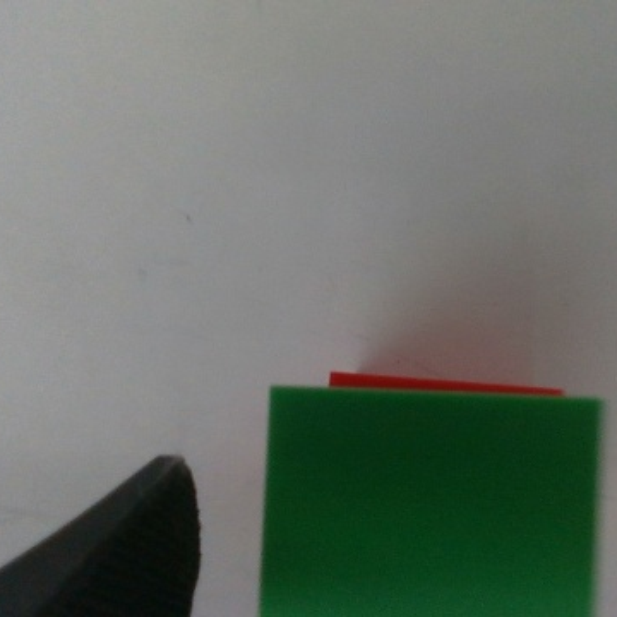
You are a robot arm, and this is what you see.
What's the distance from the claw tips to the green cube at (431, 497)? About 0.004m.
